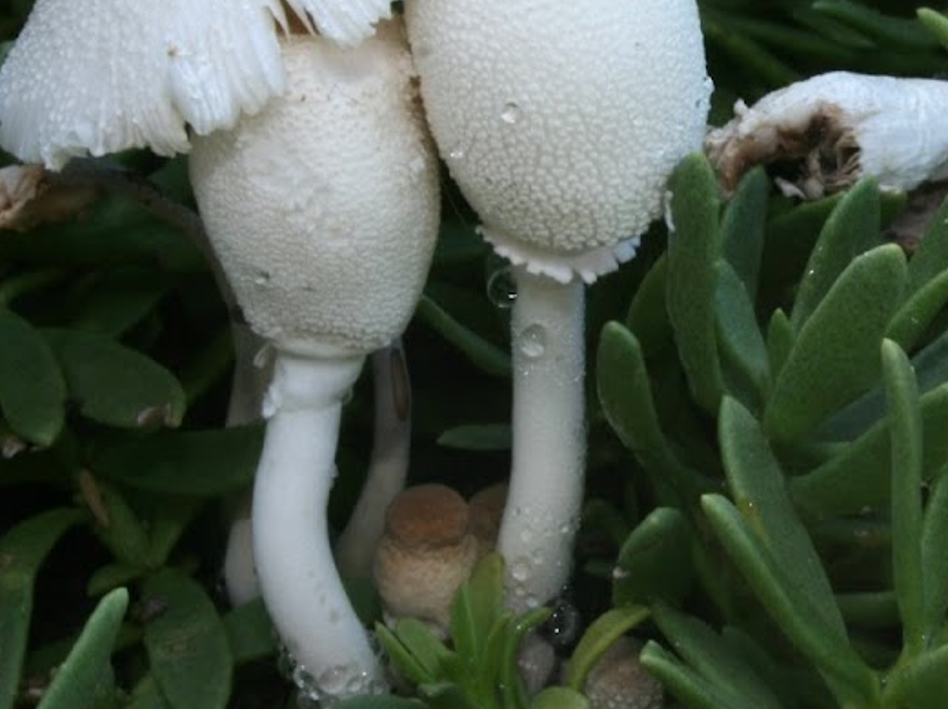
Input: How long does the mushroom stem at 306,526 measure from end to end? Report lengths in inches. Just the number.
Output: 1.4
